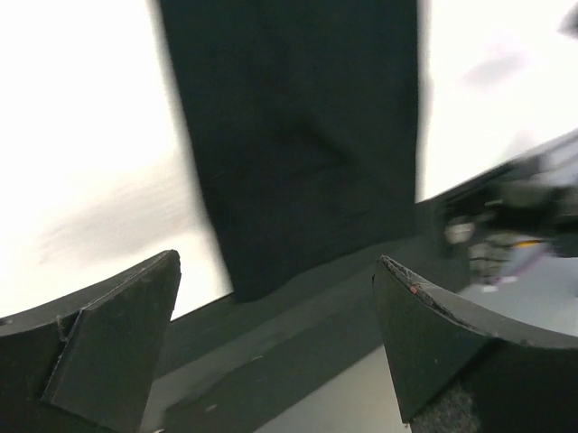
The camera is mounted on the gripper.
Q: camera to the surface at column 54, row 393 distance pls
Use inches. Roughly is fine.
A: 3
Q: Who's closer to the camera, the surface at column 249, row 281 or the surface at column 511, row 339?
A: surface at column 511, row 339
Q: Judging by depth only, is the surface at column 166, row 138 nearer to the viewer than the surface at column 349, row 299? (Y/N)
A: Y
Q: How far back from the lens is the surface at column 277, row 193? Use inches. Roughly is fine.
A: 11
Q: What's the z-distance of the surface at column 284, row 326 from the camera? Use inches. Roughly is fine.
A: 12
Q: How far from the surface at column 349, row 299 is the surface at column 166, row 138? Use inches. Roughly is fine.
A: 8
